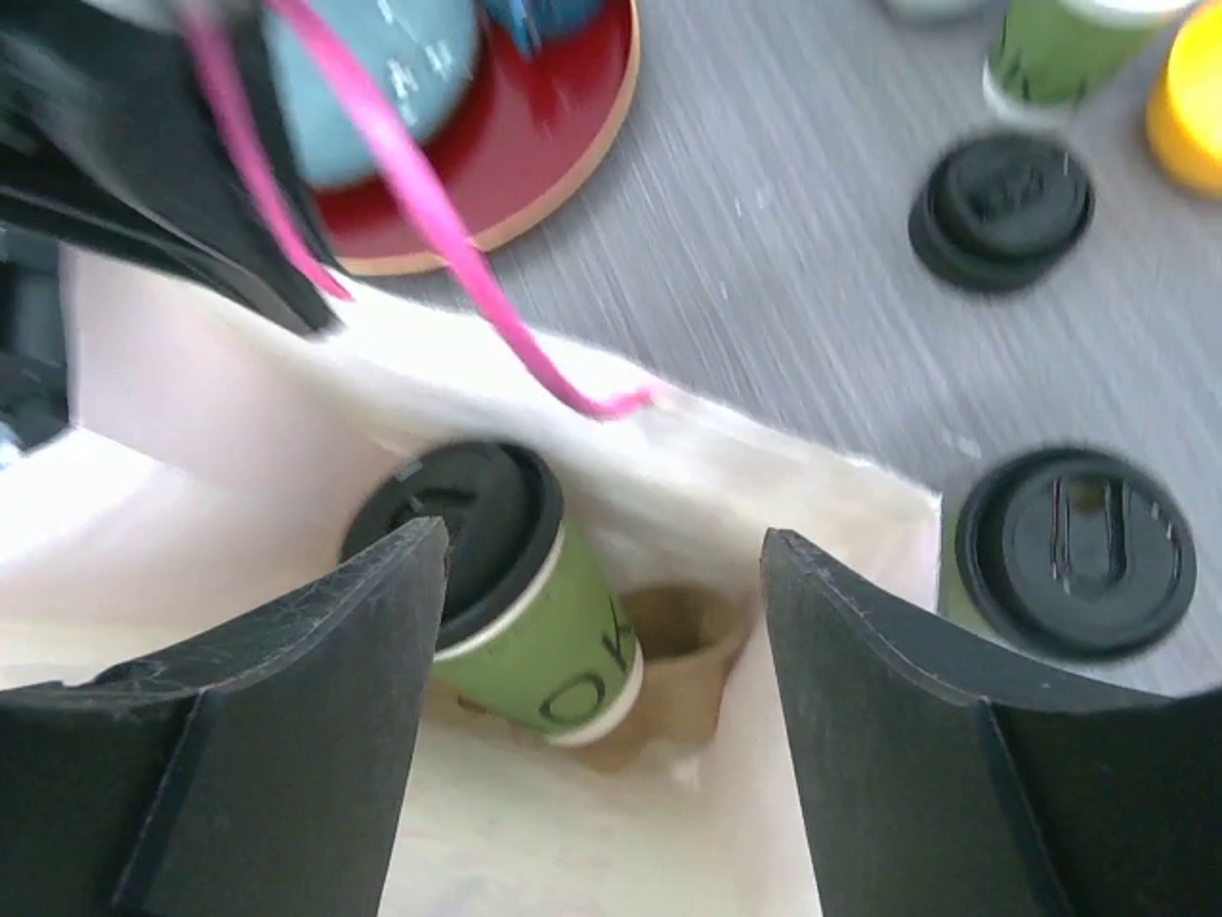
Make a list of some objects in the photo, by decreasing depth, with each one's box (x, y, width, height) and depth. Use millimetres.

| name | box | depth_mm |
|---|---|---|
| light blue object | [267, 0, 214, 187] | 468 |
| red plate | [319, 0, 321, 275] | 465 |
| green cup | [983, 0, 210, 126] | 400 |
| black round lid | [909, 132, 185, 160] | 396 |
| dark blue object | [0, 224, 69, 248] | 304 |
| black round lid | [957, 447, 240, 212] | 283 |
| green cup | [344, 443, 299, 304] | 251 |
| black round lid | [342, 441, 221, 207] | 244 |

